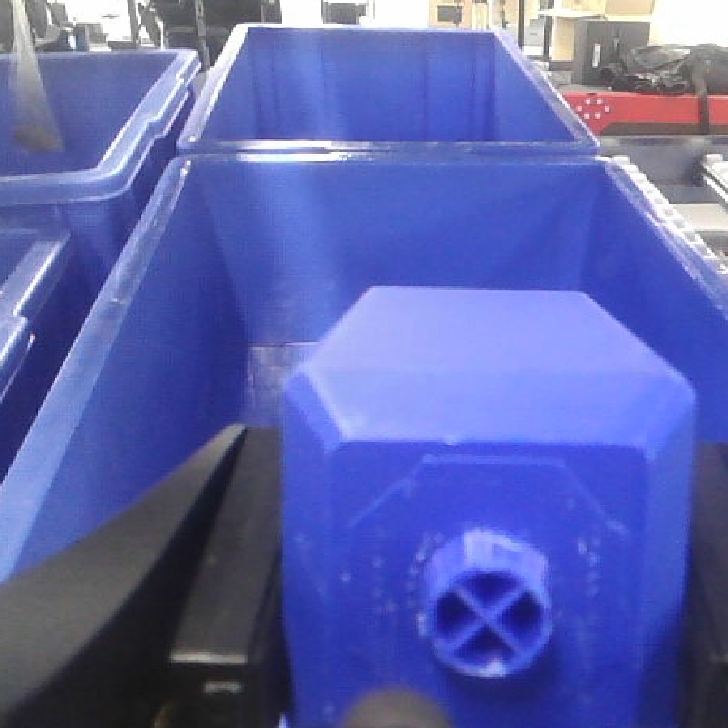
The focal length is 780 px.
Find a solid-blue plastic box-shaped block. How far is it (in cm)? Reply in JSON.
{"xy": [488, 443], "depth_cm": 7.2}
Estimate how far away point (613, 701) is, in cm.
7.9
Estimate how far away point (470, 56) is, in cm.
101.2
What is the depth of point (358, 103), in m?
1.017
